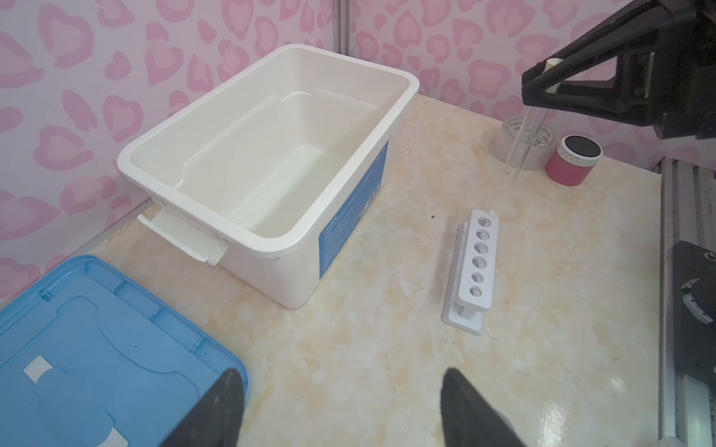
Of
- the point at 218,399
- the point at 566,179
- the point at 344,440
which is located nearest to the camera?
the point at 218,399

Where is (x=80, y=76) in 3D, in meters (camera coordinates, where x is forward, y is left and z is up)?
(0.372, 0.369, 0.183)

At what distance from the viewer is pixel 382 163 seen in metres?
0.451

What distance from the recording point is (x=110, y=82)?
1.328ft

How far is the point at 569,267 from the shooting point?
1.497 ft

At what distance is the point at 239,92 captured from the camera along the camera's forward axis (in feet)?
1.365

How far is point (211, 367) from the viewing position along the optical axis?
0.348m

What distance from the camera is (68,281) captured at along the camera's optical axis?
1.309ft

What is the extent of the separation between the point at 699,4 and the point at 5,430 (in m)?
0.654

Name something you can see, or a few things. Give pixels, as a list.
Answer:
- white-capped tube (522, 148)

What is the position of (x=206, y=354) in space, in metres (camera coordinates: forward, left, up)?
(0.356, 0.181, -0.145)

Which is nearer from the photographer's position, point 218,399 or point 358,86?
point 218,399

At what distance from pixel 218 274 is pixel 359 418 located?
0.252 m

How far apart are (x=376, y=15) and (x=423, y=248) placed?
1.882 ft

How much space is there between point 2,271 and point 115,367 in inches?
9.08

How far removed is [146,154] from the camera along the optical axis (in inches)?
12.94

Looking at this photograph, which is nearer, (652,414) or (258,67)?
(652,414)

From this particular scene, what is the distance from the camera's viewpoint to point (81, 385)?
0.328 m
